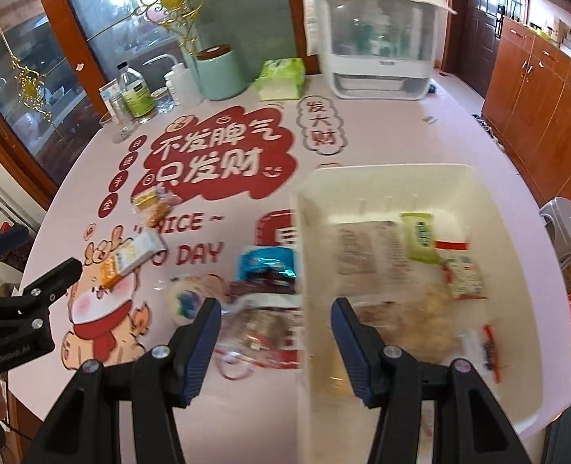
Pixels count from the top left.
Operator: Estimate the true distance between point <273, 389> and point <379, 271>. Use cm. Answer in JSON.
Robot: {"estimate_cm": 16.6}
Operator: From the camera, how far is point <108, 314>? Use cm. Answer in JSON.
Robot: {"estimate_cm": 29.4}
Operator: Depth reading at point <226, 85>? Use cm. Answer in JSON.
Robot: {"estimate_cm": 53.8}
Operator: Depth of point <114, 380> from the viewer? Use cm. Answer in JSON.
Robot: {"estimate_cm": 5.8}
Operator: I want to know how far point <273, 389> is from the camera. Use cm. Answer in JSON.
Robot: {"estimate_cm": 23.1}
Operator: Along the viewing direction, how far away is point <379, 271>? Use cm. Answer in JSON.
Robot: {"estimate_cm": 22.4}
